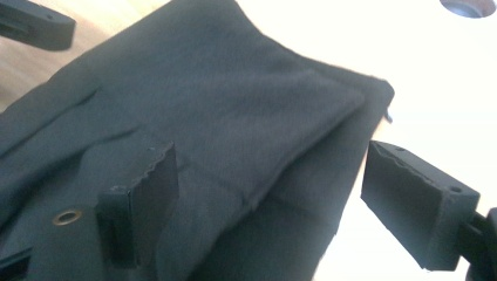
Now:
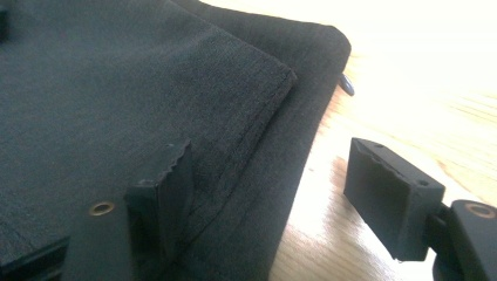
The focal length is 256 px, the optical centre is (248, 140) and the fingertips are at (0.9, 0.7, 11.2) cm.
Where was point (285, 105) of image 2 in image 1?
[348, 122]
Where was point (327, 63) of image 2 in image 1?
[380, 100]
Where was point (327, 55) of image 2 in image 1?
[380, 95]
